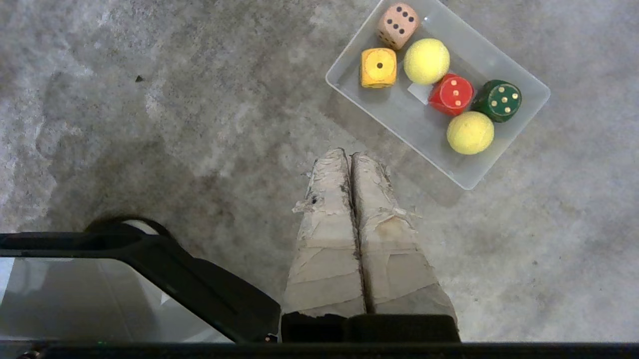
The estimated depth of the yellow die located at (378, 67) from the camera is 18in.
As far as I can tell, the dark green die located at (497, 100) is 18in from the camera.
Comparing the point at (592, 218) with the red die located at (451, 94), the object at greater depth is the point at (592, 218).
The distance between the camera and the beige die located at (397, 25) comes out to 18in.
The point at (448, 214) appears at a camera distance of 21in.
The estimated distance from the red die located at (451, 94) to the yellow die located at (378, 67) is 4in.
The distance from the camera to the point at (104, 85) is 21in.
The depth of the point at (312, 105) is 21in.
